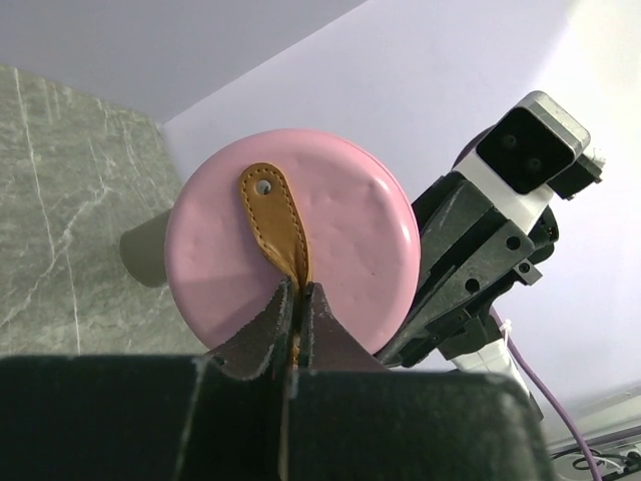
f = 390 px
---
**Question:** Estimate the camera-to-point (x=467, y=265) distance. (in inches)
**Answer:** 8

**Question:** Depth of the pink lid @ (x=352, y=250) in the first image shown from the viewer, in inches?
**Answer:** 6

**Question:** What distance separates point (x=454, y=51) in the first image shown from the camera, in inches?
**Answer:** 32

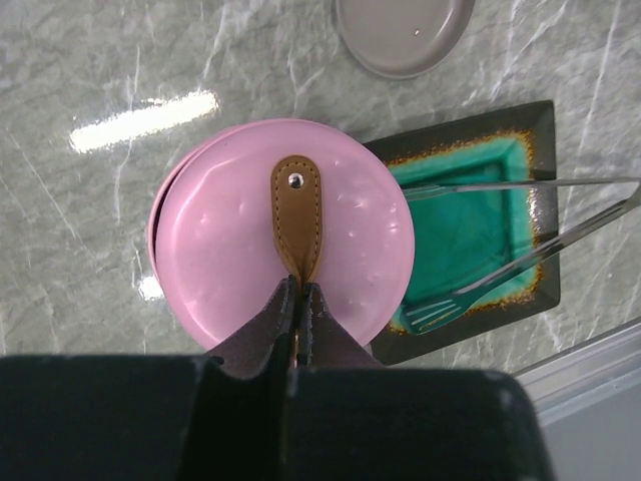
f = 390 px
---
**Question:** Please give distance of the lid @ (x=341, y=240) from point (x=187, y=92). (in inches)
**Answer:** 8

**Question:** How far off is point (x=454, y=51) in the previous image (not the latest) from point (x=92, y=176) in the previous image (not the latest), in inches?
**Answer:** 29

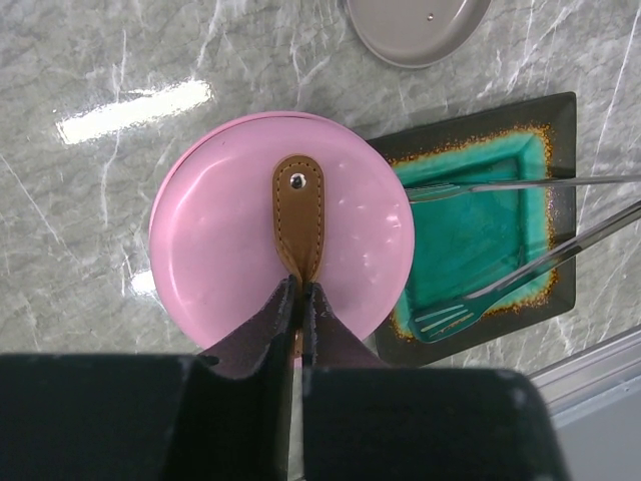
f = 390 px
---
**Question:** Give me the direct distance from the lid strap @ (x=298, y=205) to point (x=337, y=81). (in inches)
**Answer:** 7

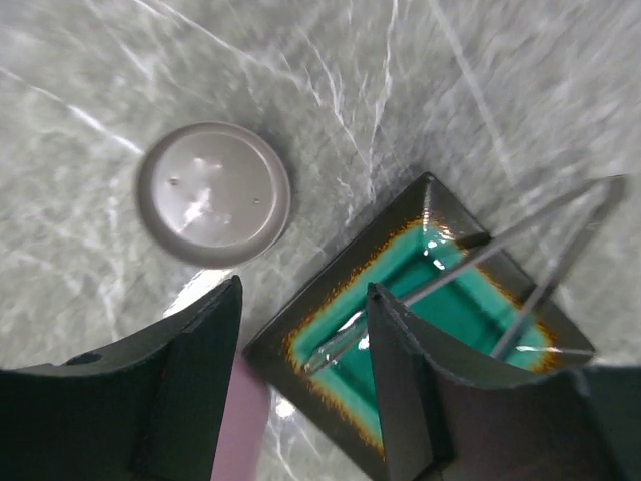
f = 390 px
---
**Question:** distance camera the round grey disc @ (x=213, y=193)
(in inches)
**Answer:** 12

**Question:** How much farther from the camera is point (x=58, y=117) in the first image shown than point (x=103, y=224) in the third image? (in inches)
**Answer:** 13

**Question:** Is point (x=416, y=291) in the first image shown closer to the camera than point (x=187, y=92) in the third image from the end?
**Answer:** yes

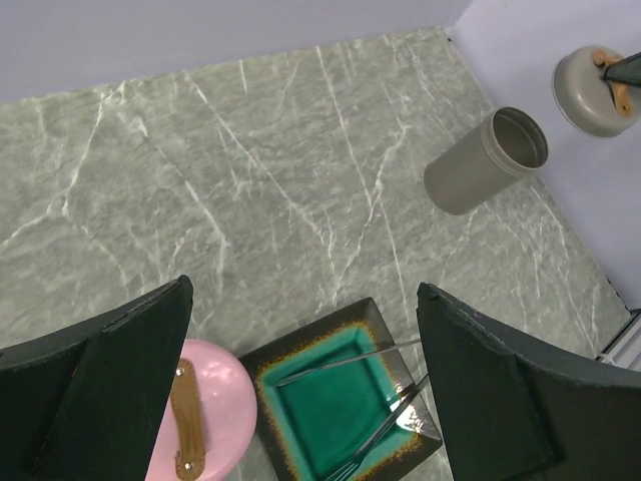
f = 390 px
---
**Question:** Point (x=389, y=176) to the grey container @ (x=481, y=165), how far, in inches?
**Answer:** 6

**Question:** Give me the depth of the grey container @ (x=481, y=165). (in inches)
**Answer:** 22

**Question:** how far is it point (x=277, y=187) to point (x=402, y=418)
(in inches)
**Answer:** 14

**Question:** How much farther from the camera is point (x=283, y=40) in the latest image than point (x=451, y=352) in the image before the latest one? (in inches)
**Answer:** 21

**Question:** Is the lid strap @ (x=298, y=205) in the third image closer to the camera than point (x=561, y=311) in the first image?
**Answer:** yes

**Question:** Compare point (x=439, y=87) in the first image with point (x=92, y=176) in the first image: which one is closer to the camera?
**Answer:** point (x=92, y=176) in the first image

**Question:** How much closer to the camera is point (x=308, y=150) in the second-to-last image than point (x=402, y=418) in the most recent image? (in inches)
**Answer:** 7

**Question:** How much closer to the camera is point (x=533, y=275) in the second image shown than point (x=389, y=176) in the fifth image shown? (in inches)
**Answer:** 10

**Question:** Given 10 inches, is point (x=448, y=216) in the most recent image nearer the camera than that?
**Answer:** no

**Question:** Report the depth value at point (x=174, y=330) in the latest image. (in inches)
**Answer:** 5

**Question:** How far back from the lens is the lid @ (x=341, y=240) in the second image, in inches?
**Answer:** 6

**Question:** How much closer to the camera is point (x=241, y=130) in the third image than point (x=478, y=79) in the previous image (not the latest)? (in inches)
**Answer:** 7

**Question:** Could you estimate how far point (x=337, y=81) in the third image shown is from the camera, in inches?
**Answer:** 11

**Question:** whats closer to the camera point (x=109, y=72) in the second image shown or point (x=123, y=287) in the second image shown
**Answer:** point (x=109, y=72) in the second image shown

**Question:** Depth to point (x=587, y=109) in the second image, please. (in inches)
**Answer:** 15

